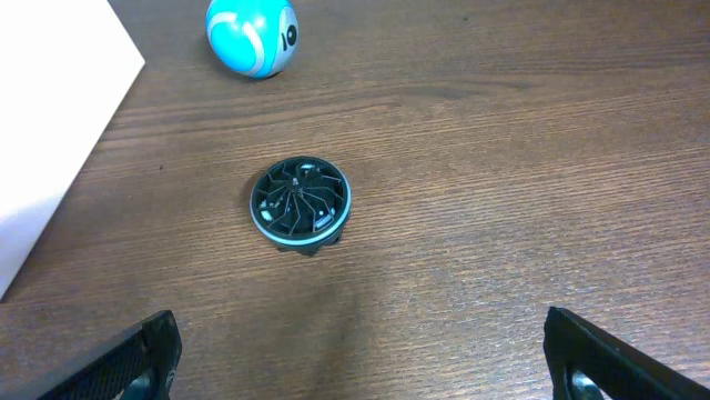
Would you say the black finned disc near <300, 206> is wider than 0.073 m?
no
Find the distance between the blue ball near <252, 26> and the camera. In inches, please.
It's about 9 in away.
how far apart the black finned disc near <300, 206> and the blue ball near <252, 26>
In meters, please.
Roughly 0.12 m.
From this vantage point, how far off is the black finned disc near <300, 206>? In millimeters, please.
It's about 184 mm away.
